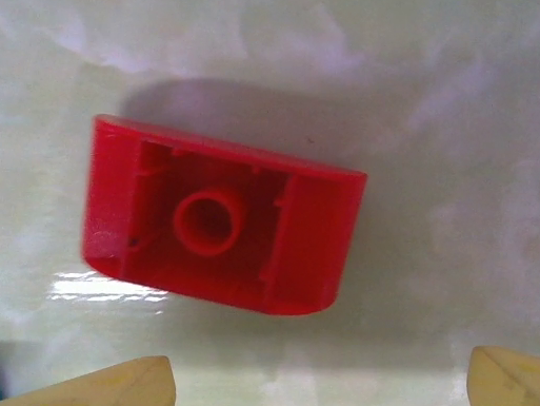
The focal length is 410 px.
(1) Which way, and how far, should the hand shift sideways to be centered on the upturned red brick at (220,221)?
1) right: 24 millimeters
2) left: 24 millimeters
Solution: 2
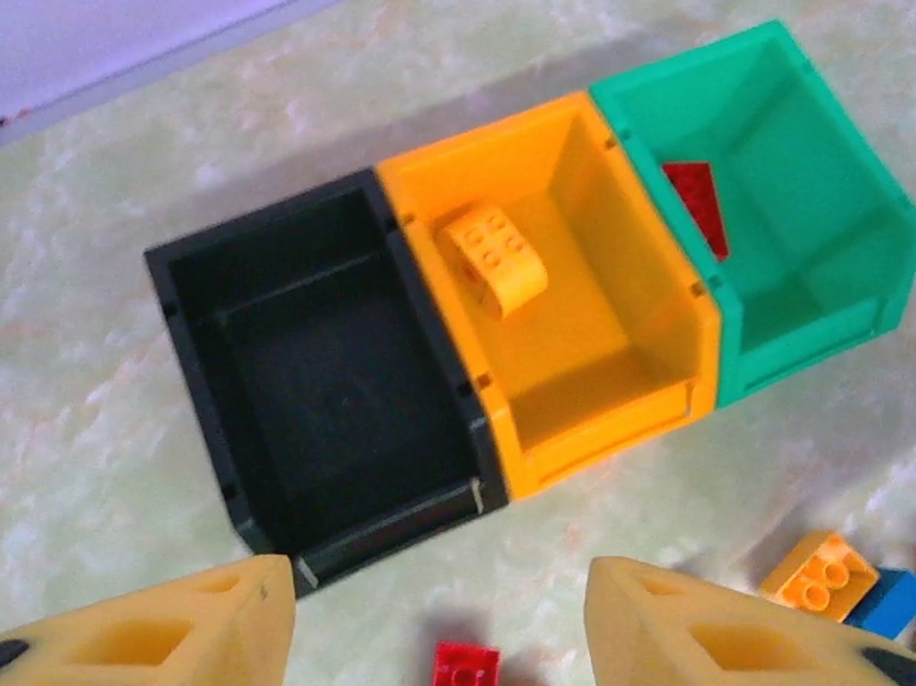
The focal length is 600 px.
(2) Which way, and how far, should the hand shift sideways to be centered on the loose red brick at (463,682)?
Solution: Right: 12 millimeters.
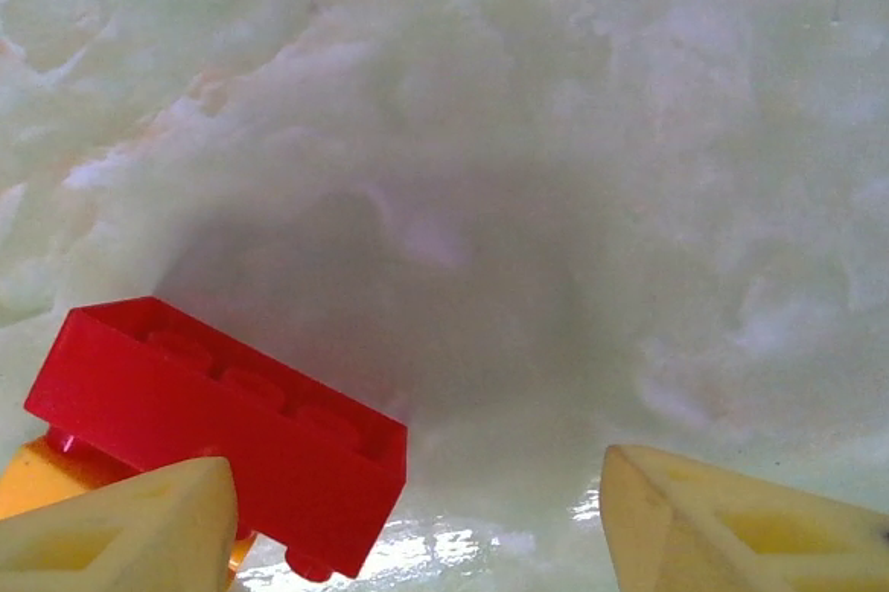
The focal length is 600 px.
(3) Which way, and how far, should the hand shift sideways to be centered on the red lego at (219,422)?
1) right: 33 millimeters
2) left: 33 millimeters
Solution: 2
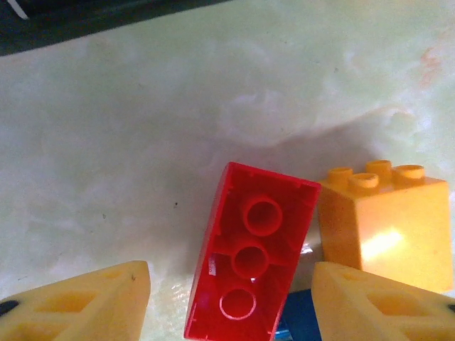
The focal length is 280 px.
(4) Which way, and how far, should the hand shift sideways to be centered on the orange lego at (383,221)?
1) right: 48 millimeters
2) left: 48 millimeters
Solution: 1
